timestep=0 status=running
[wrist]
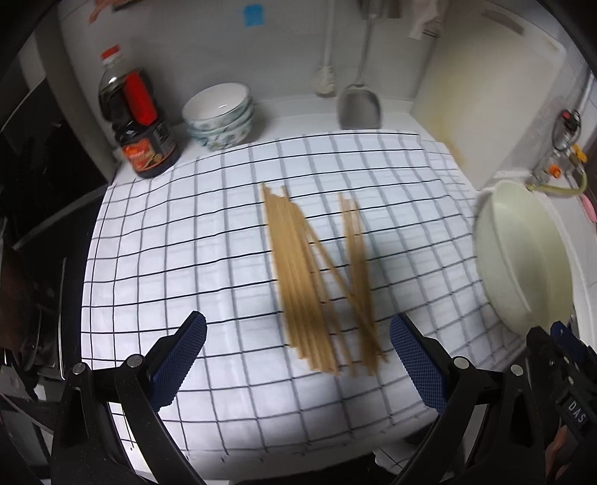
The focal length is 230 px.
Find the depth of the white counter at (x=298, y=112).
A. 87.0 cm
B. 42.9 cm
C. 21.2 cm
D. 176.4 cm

B

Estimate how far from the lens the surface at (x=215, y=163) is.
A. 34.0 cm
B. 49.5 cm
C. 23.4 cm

A

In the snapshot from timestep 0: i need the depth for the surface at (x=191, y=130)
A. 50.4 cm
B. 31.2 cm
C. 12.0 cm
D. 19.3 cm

B

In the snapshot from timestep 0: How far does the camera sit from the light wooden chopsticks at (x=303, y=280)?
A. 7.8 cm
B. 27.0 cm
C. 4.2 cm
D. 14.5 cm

B

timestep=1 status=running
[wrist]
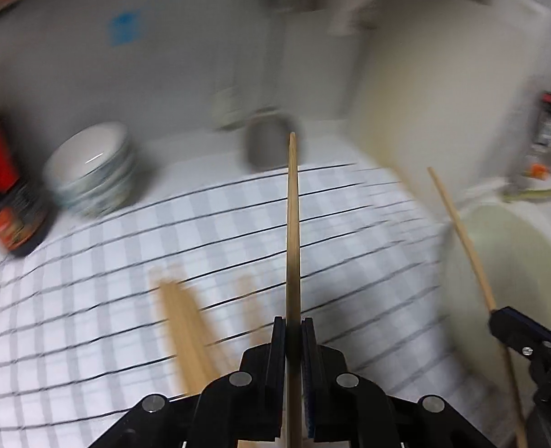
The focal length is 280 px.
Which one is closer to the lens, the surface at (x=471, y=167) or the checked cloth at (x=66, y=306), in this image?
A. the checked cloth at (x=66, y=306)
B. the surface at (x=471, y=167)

A

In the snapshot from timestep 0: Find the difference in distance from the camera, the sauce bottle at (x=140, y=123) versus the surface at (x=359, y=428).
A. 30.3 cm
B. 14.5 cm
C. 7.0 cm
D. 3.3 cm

C

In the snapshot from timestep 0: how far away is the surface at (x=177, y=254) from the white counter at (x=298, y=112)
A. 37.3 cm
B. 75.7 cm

A

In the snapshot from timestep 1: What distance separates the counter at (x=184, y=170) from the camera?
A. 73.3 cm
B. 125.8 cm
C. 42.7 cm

C

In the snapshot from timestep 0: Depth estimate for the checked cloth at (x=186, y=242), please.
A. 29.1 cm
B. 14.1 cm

A

